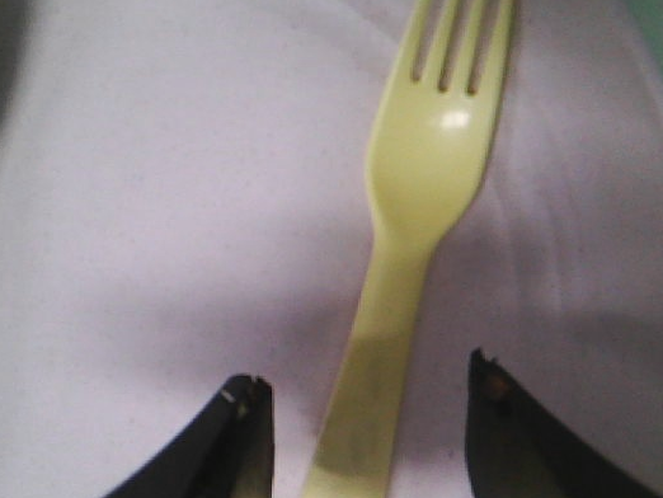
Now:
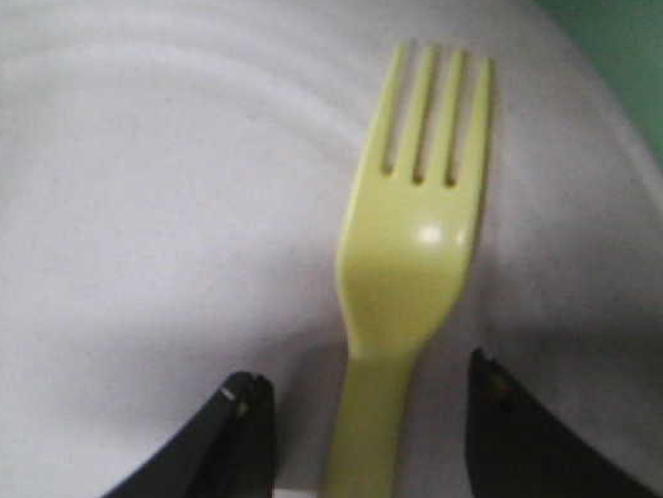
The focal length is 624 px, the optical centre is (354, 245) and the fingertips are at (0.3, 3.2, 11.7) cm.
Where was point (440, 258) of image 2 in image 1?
[460, 157]
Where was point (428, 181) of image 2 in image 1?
[452, 89]
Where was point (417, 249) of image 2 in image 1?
[438, 150]
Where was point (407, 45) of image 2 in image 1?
out of view
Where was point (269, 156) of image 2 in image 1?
[308, 64]
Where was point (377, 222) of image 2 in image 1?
[404, 126]
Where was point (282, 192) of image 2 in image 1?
[318, 98]
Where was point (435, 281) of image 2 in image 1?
[454, 178]
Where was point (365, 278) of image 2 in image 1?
[391, 175]
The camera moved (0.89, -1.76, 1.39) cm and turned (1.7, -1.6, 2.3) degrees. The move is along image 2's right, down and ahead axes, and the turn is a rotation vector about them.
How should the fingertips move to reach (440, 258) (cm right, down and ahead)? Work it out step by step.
Match in image 1: (460, 157)
Lens distortion: small
Corrected for the turn = (460, 157) rotated by (-1.7, 1.6, -2.3) degrees = (474, 171)
Parallax in y = 171 - 258 = -87 px
Pixels from centre = 171 - 245 = -74 px
Depth = (focal length * move down - pixels from centre * move ahead) / parallax = (624 * (-1.76) - (-74) * 1.39) / (-87) = (-1098.24 - (-102.86)) / (-87) = -995.38 / (-87) = 11.4 cm
Right of the camera = (x - centre x) * depth / focal length = (440 - 354) * 11.4 / 624 = 1.6 cm
Down from the camera = (y - centre y) * depth / focal length = (258 - 245) * 11.4 / 624 = 0.2 cm
Offset = (right, down, depth) - fingertips = (1.6, 0.2, 11.4) - (0.3, 3.2, 11.7) = (1.3, -3.0, -0.3) cm
If I closed now, would that point be between the fingertips? no
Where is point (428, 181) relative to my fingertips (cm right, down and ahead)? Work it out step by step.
Match in image 1: (452, 89)
Lens distortion: small
Corrected for the turn = (452, 89) rotated by (-1.7, 1.6, -2.3) degrees = (463, 104)
Parallax in y = 104 - 181 = -77 px
Pixels from centre = 104 - 245 = -141 px
Depth = (focal length * move down - pixels from centre * move ahead) / parallax = (624 * (-1.76) - (-141) * 1.39) / (-77) = (-1098.24 - (-195.99)) / (-77) = -902.25 / (-77) = 11.7 cm
Right of the camera = (x - centre x) * depth / focal length = (428 - 354) * 11.7 / 624 = 1.4 cm
Down from the camera = (y - centre y) * depth / focal length = (181 - 245) * 11.7 / 624 = -1.2 cm
Offset = (right, down, depth) - fingertips = (1.4, -1.2, 11.7) - (0.3, 3.2, 11.7) = (1.1, -4.4, 0.0) cm
If I closed now, would that point be between the fingertips? no
